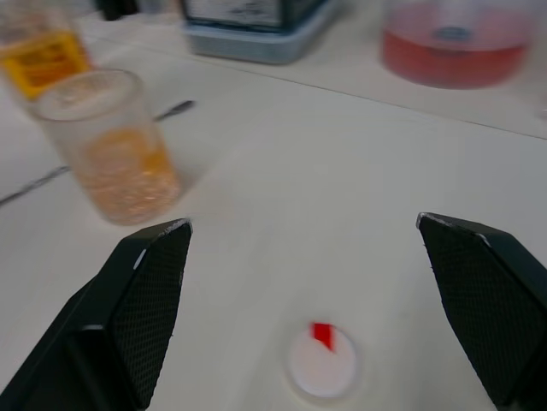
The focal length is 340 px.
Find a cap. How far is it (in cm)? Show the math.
Pixel: (321, 363)
Edges: (293, 339), (352, 384)
Apparent size = √((352 − 293)² + (384 − 339)²) = 74 px
Physical size ≈ 3.8 cm
Depth = focal length × physical size / apparent size = 340 × 3.8 / 74 = 17.5 cm
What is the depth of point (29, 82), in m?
0.348
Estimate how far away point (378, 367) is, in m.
0.172
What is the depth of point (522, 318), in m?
0.061
